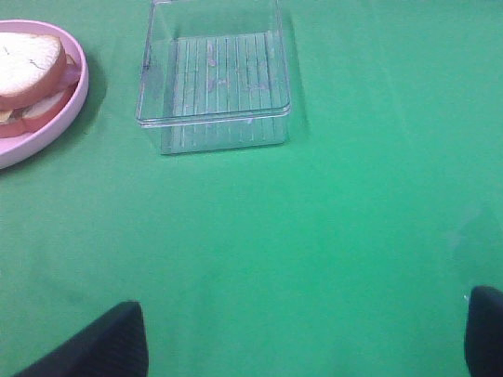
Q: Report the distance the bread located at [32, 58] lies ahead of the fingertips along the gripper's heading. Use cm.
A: 37
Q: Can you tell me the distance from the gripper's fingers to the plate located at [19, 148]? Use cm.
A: 38
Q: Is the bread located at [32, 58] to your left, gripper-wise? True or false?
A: True.
